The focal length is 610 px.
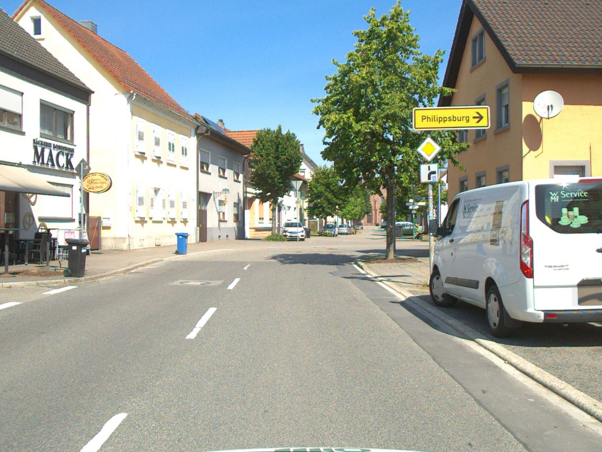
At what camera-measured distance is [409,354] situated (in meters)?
7.20

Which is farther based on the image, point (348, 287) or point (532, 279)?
point (348, 287)

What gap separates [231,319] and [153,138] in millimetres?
23923

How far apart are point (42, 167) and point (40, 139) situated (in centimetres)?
94

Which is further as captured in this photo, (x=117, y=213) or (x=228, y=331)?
(x=117, y=213)

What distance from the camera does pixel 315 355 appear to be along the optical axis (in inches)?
279

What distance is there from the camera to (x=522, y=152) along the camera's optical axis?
19.9 meters

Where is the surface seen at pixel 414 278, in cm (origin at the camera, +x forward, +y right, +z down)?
(1611, 299, 131)

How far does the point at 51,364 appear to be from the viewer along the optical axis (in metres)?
6.45

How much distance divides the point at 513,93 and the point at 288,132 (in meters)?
26.4

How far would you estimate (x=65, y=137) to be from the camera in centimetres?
2415

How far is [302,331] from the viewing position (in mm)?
8619

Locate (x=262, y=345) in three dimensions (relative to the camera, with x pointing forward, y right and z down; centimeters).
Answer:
(766, -49, 143)

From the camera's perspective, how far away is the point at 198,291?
13369 mm

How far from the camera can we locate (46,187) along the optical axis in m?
19.5

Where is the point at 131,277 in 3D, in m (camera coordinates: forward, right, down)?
(17.09, -4.80, 1.39)

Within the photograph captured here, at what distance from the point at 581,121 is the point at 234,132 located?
131ft

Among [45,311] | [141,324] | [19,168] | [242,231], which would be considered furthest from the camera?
[242,231]

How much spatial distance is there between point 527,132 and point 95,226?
754 inches

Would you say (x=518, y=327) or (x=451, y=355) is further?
(x=518, y=327)

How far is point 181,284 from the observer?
1529cm

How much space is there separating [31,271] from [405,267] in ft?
36.5

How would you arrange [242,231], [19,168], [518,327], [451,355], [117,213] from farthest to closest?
1. [242,231]
2. [117,213]
3. [19,168]
4. [518,327]
5. [451,355]
